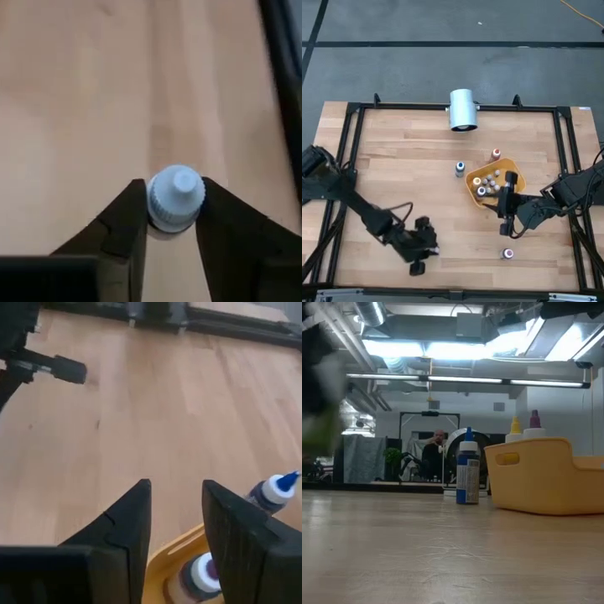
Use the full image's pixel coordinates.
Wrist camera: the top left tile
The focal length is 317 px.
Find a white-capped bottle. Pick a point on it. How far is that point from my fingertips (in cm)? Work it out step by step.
Where the fingertips would meet: at (166, 194), depth ≈ 11.0 cm
White-capped bottle: at (174, 198), depth ≈ 8.6 cm
Ahead = object depth - fingertip depth = 8.6 - 11.0 = -2.4 cm
Right of the fingertips ≈ 0.0 cm
Down from the fingertips ≈ -0.3 cm
Distance = √(ahead² + right² + down²) = √((-2.4)² + 0.0² + (-0.3)²) = 2.4 cm
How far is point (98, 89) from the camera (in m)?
0.187
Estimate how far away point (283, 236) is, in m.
0.067
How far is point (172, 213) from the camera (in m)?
0.086
